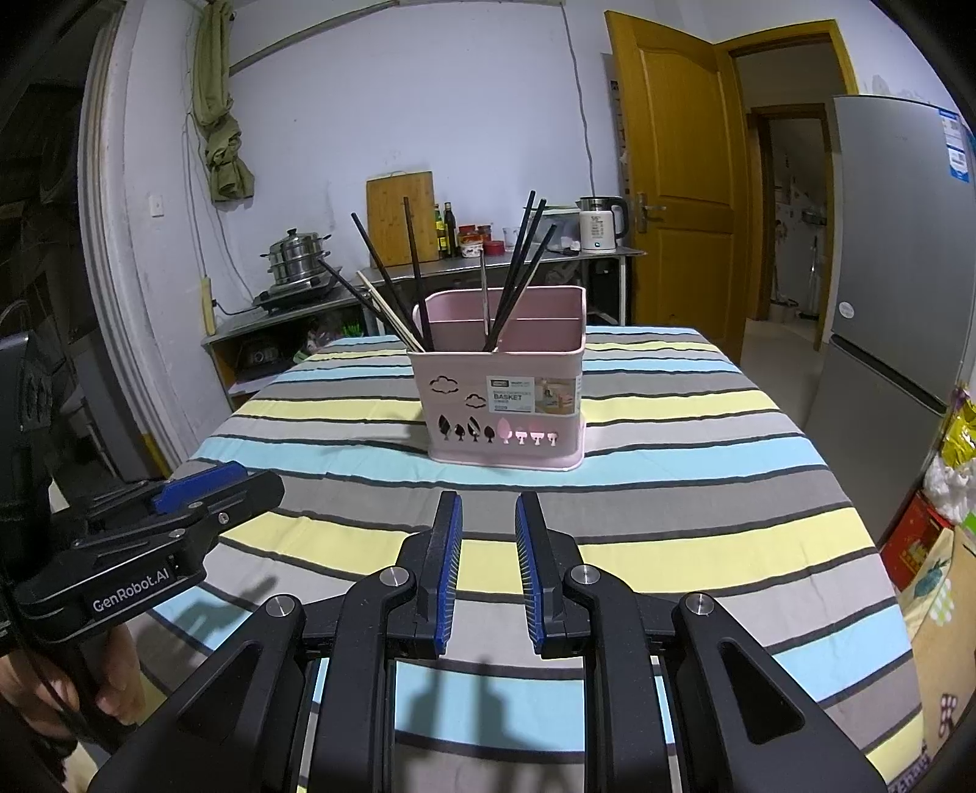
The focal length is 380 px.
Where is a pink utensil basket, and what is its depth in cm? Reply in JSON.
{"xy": [503, 409], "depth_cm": 30.8}
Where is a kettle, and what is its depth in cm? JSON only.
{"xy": [598, 221], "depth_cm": 128.5}
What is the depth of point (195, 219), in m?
1.081
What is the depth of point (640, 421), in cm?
36.2
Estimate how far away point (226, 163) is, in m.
1.133
